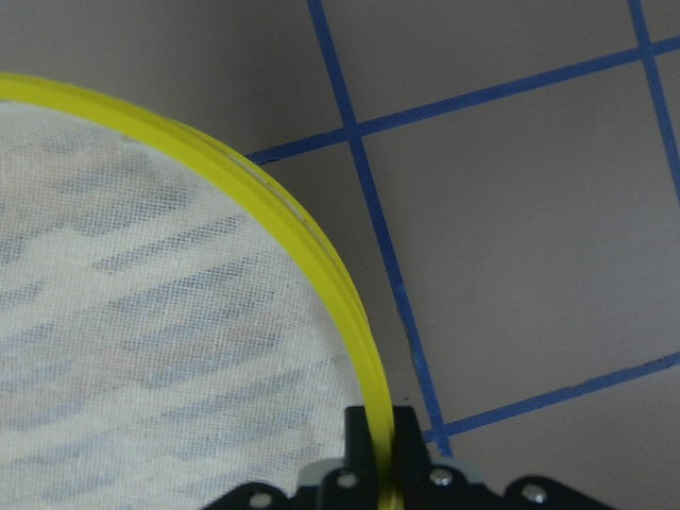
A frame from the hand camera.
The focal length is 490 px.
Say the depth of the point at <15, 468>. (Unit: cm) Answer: about 19.4 centimetres
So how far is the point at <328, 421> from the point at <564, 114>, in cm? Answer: about 30.9 centimetres
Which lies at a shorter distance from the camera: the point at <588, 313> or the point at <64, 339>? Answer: the point at <64, 339>
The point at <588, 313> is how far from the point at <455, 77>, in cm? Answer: about 20.8 centimetres
